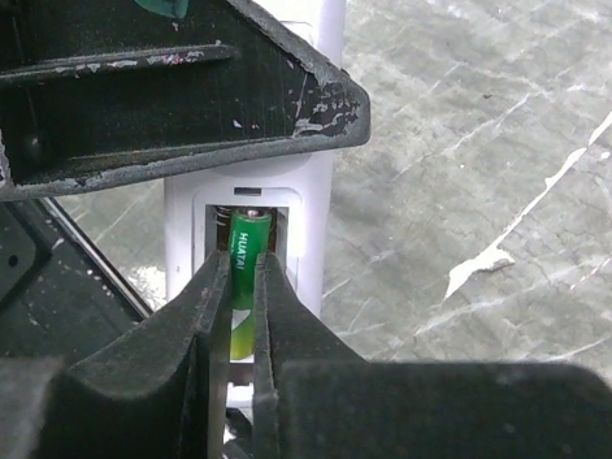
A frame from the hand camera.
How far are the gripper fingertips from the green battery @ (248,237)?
0.9 centimeters
